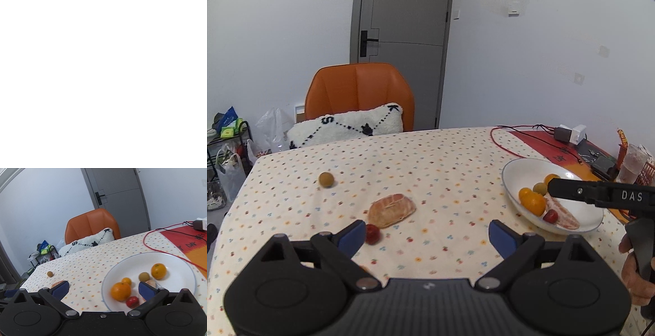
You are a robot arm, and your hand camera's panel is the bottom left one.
The green-brown round fruit at pixel (143, 276) closer than 10 cm to the lens? Return a boolean.
=> False
Find the distance between the green-brown round fruit at pixel (143, 276) and the red-orange mat at pixel (194, 245).
=> Approx. 26.3 cm.
Where along the depth axis is the spot at pixel (147, 256), counting from the camera?
=> Approx. 28.4 cm.
Work out how far the red-orange mat at pixel (194, 245) is from the camera's viewpoint.
=> Approx. 29.4 cm.
In this picture, how far from the camera is the white plate at pixel (177, 260)?
=> Approx. 22.3 cm.
Measured from the camera, is the spot at pixel (89, 250) farther than the strawberry at pixel (132, 301)? Return a boolean.
=> True
In this picture, how far from the camera is the spot at pixel (146, 330)?
=> Approx. 3.9 cm.
Say the depth of the spot at pixel (164, 180).
=> Approx. 85.5 cm.
